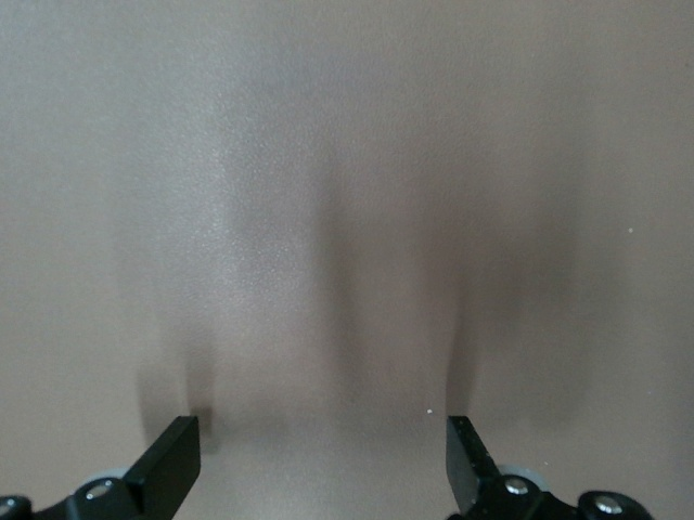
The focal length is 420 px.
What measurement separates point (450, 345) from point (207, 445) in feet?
0.308

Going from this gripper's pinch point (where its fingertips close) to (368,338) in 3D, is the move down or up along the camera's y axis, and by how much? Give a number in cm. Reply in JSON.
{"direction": "up", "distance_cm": 3.7}

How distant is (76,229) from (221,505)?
11.0 centimetres

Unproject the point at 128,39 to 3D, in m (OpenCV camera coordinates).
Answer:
(-0.069, -0.070, 0.129)

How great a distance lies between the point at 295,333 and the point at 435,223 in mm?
60

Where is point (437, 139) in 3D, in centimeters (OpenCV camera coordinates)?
(2.8, -4.1, 13.6)

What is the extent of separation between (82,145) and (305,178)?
0.072 meters

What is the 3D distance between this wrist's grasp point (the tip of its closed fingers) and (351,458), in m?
0.018

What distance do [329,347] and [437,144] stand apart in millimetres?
77

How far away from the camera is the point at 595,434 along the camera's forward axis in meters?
0.154

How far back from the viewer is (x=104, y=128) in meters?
0.133

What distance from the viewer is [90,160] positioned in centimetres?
13.4

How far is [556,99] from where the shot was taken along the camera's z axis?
0.444ft

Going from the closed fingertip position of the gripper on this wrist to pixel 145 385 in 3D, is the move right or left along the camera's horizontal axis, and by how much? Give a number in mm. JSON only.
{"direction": "left", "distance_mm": 61}

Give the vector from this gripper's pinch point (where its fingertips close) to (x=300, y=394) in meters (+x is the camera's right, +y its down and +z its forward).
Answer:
(-0.007, -0.016, -0.016)

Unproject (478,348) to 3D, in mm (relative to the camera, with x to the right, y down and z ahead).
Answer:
(45, 29, 147)

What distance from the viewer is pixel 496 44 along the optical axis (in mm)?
132

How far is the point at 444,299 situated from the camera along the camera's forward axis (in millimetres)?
144

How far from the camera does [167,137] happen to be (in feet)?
0.438

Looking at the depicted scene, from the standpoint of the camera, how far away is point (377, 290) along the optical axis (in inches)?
5.64

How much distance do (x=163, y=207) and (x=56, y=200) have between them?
0.034m

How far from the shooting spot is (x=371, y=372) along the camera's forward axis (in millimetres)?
147
